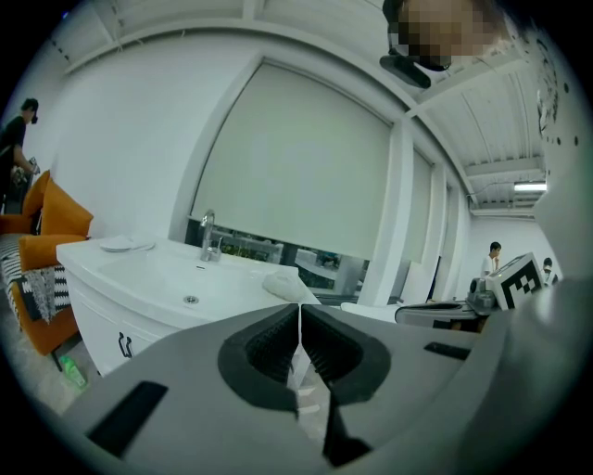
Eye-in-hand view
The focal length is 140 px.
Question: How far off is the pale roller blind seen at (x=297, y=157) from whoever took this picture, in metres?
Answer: The depth is 0.956 metres.

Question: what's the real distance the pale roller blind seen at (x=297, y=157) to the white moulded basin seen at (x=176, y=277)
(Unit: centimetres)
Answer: That's roughly 103.3 centimetres.

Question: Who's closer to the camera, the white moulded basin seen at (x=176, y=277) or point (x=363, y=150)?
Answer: The white moulded basin seen at (x=176, y=277) is in front.

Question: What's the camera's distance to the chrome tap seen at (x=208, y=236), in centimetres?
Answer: I'd estimate 62.3 centimetres.

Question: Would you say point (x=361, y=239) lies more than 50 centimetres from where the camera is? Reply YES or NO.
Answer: YES

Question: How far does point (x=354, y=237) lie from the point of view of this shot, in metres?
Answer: I'd say 1.159 metres.

